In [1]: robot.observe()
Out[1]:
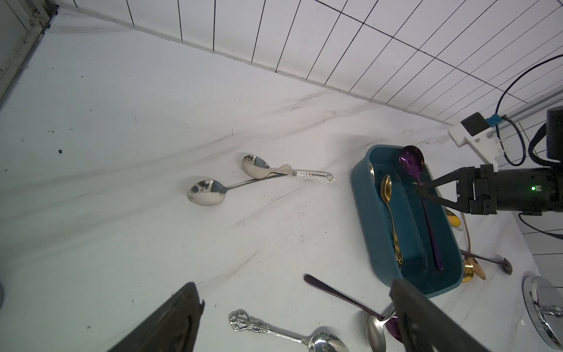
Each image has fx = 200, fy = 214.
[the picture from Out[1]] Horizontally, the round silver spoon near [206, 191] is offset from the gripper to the left.
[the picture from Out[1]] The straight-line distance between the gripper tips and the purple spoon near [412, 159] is 36.3 centimeters.
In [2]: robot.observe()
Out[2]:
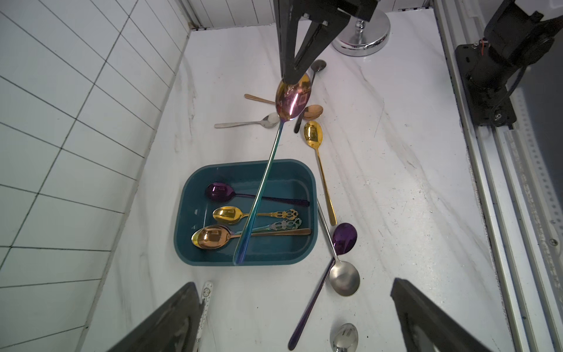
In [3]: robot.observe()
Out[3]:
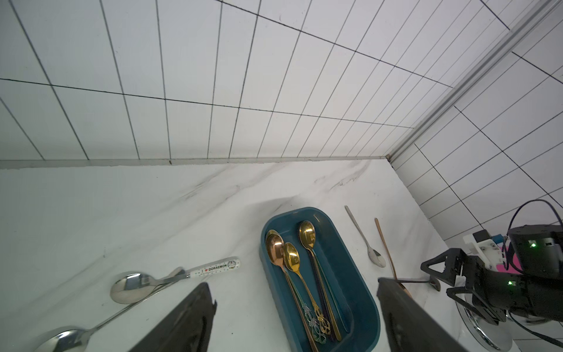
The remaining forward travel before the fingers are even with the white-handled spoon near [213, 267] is 17.6 centimeters.
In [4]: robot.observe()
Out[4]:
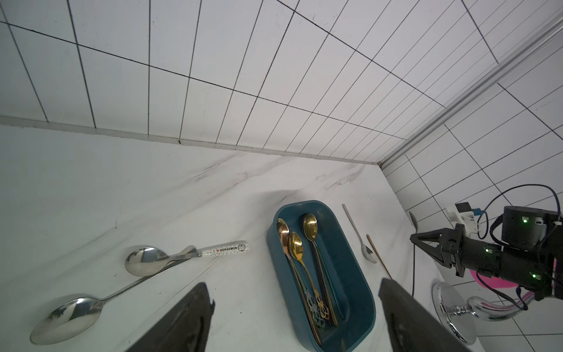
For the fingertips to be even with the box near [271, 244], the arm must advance 21.9 centimeters.
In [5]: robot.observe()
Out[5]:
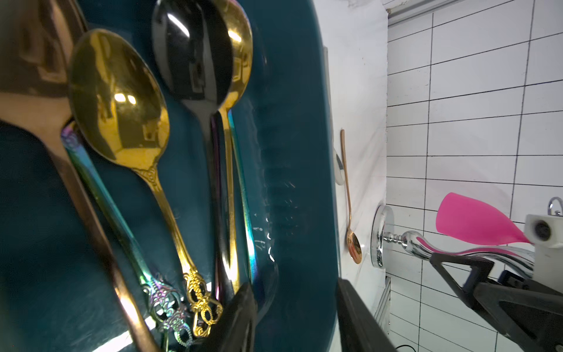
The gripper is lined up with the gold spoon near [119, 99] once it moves 6.6 centimeters left and 7.8 centimeters up.
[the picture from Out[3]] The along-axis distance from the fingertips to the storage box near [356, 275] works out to 19.1 centimeters.
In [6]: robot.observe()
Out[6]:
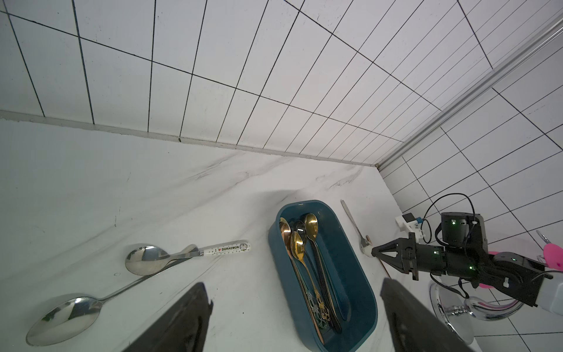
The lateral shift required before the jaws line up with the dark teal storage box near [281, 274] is 1.9 centimeters left.
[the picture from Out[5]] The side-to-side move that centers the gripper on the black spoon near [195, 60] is 4.6 centimeters left.
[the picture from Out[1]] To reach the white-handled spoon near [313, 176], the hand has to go right.
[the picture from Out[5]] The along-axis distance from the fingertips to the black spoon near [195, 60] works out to 4.6 centimeters.
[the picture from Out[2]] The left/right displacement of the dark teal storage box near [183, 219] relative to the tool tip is 19.0 centimeters left.
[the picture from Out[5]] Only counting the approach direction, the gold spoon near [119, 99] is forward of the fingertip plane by 1.8 centimeters.
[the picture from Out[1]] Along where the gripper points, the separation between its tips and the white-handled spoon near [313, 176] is 25.8 centimeters.
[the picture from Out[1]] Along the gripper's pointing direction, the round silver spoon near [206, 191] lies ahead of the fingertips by 16.9 centimeters.
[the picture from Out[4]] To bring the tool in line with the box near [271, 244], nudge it left.
